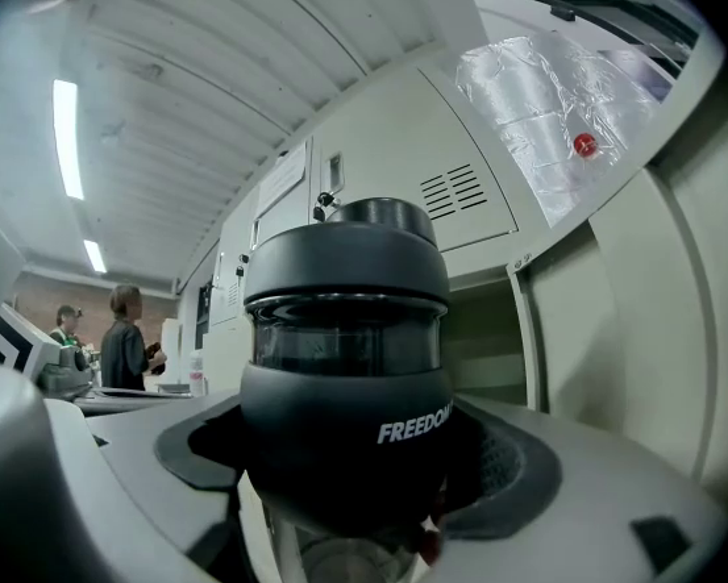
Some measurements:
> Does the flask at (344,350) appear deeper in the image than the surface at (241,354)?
no
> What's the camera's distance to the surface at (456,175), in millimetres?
approx. 220 millimetres
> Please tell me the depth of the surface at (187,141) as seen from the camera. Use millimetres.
approx. 1103 millimetres
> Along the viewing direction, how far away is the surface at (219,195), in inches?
approx. 70.0 inches
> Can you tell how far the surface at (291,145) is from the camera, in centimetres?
approx. 134.4 centimetres
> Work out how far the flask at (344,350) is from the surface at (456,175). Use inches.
approx. 10.0 inches
